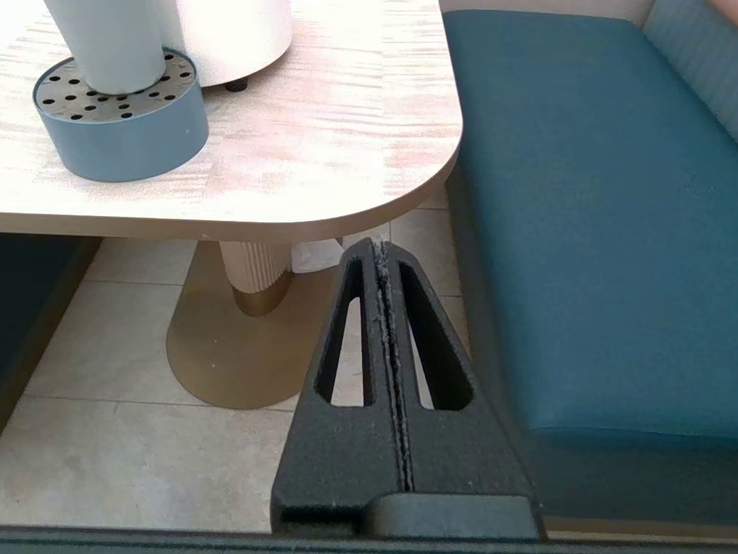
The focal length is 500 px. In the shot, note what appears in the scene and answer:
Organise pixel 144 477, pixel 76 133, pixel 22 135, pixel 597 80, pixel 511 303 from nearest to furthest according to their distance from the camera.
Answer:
pixel 76 133 → pixel 22 135 → pixel 511 303 → pixel 144 477 → pixel 597 80

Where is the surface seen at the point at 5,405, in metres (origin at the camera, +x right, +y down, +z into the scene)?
(-0.731, 0.257, 0.926)

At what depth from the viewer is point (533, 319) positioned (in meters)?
0.663

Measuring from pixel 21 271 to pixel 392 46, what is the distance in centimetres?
86.8

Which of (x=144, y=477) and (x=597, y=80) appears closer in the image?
(x=144, y=477)

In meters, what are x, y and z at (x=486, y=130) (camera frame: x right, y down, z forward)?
(0.220, -0.281, 0.965)

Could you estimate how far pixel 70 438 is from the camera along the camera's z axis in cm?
94.3

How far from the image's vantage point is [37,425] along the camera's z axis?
956mm

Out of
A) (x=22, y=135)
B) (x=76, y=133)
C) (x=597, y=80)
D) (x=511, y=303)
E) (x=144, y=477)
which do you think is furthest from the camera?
(x=597, y=80)

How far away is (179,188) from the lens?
1.174 feet

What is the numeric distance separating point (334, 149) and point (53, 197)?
21.6 cm

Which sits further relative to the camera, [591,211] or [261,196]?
[591,211]

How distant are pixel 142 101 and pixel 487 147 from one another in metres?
0.710

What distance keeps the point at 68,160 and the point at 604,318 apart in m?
0.632

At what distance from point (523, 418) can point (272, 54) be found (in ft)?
1.630

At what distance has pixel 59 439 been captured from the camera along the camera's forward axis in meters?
0.939

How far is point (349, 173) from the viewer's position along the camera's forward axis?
0.382m

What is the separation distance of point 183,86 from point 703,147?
3.080 feet

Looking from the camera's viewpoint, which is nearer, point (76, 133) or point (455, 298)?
point (76, 133)

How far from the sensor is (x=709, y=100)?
42.97 inches

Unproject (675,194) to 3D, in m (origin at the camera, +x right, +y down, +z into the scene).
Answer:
(0.493, -0.134, 0.835)

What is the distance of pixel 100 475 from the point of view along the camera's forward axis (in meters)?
0.906

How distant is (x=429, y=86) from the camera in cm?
48.4
